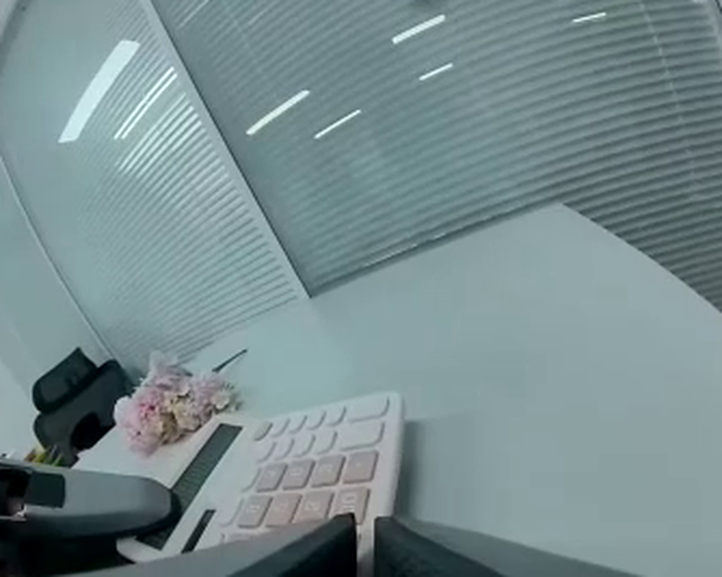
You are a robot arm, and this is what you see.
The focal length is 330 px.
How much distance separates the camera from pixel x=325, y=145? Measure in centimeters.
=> 74.3 centimeters
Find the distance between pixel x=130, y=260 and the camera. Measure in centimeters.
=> 104.2 centimeters
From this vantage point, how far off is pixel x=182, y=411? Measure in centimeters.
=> 36.8 centimeters
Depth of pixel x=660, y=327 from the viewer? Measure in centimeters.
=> 17.9 centimeters
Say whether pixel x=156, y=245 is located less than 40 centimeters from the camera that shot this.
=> Nope
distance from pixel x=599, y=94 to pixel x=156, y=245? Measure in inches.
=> 48.3 inches
